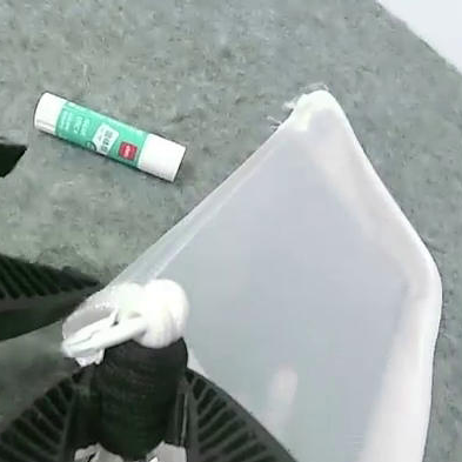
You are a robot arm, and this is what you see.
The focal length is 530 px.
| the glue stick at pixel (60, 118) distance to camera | 0.296 metres |
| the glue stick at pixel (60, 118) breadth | 0.019 metres |
